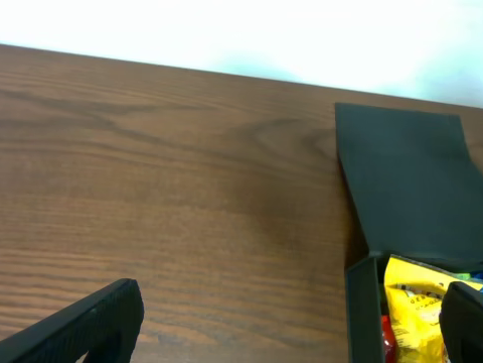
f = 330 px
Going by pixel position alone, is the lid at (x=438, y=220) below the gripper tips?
No.
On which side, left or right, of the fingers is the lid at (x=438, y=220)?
It's right for the lid at (x=438, y=220).
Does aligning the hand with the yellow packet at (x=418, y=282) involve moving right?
Yes.
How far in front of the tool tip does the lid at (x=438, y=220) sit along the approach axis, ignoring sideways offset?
I'd say 234 millimetres.
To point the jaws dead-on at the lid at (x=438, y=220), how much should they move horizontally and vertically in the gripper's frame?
In the gripper's frame, pointing the fingers straight at the lid at (x=438, y=220) calls for a shift of 164 millimetres right and 124 millimetres down.
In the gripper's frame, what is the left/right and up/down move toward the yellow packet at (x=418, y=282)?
Move the gripper 117 millimetres right and 141 millimetres down.
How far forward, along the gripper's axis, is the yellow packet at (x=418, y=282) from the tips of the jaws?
155 millimetres forward.
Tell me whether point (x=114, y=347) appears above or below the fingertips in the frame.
Point (x=114, y=347) appears below the fingertips in the frame.
